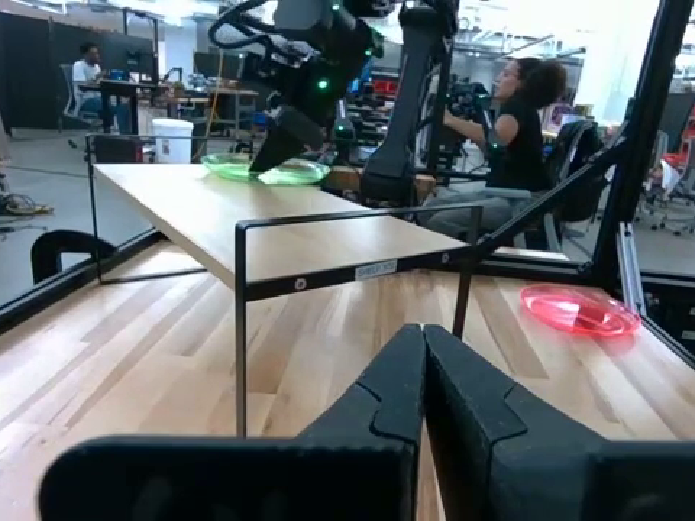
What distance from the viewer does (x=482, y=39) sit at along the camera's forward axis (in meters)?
3.773

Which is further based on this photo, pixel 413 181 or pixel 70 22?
pixel 70 22

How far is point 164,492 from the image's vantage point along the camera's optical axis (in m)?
0.035

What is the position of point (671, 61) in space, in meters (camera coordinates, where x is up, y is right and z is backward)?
(0.291, 0.472, -0.645)

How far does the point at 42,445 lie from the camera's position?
13.62 inches

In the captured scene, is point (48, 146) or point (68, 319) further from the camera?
point (48, 146)

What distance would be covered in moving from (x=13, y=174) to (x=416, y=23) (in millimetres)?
4690

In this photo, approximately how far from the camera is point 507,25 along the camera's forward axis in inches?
146.87

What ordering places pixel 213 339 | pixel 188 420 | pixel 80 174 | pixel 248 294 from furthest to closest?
pixel 80 174
pixel 213 339
pixel 188 420
pixel 248 294

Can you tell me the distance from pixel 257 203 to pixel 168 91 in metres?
4.821

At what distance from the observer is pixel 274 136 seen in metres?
0.523

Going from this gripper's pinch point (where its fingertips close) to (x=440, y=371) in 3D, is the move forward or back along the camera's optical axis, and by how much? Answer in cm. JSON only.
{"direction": "back", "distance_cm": 2.8}

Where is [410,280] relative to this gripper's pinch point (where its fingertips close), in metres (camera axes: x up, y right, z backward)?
(-0.010, 0.077, -0.599)

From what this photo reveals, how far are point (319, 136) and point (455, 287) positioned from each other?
0.325m

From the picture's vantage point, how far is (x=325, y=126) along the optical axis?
0.531 meters

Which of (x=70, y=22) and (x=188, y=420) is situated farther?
(x=70, y=22)

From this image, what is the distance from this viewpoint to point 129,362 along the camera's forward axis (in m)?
0.451

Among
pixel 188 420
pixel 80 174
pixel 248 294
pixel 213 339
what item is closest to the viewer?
pixel 248 294

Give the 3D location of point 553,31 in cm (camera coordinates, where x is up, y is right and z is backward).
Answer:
(188.4, 169.1, -371.2)

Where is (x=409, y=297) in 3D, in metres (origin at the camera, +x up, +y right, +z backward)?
(-0.051, 0.086, -0.645)

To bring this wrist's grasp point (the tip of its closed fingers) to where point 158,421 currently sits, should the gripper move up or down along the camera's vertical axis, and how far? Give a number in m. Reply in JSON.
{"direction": "down", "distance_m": 0.106}

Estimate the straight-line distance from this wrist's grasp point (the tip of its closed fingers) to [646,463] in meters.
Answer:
0.076

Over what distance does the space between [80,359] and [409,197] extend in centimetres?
46.9

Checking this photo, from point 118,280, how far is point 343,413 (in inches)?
24.77

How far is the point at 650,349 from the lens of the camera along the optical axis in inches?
21.45

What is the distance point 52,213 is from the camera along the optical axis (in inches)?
134.89

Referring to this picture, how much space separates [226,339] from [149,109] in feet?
16.170
